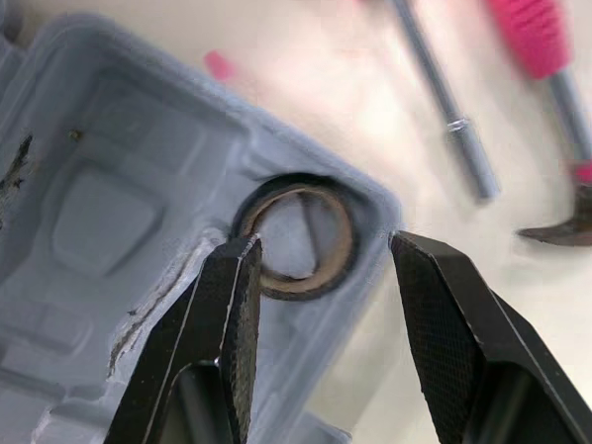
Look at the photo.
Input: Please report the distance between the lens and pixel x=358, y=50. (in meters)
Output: 0.13 meters
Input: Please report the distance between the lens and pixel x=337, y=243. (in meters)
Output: 0.13 meters
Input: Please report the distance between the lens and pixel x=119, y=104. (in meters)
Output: 0.11 meters
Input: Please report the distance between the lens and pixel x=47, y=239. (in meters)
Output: 0.12 meters
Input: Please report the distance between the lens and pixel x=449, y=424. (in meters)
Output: 0.07 meters
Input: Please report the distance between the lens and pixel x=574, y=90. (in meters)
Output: 0.14 meters
